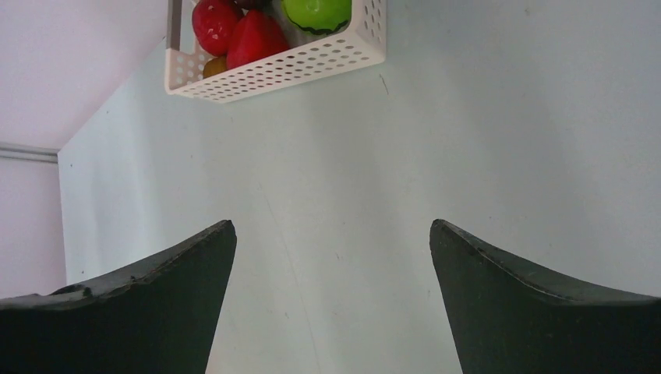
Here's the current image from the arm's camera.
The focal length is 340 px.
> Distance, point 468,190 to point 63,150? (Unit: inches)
38.7 inches.
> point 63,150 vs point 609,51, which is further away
Point 63,150.
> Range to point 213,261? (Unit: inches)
4.8 inches.
